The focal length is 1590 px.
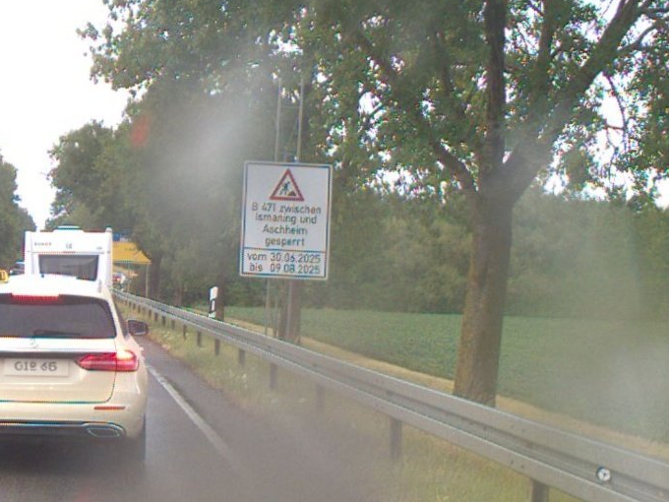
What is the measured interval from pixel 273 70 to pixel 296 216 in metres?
5.35

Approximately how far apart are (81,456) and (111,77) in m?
29.9

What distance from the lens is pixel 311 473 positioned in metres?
12.5

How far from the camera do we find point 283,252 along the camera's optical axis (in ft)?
119

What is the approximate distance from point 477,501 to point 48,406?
3.42m

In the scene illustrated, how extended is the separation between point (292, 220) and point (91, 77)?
827 centimetres

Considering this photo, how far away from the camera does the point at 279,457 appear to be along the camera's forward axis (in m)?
13.6

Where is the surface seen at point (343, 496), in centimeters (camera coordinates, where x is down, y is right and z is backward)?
(164, 6, -1125)

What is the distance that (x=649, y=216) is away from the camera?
26.3 metres

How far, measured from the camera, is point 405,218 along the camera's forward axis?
40513 mm

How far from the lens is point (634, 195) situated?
2848 cm

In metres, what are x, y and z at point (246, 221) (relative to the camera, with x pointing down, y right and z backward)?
(-0.64, -2.00, -36.08)

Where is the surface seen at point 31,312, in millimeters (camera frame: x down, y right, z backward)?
(443, -2291, -11891)

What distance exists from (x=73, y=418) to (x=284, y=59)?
27846 mm

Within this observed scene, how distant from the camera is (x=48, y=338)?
1196 centimetres

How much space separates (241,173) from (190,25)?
1432cm

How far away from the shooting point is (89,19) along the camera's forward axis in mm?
42851

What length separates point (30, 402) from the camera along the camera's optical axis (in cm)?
1189
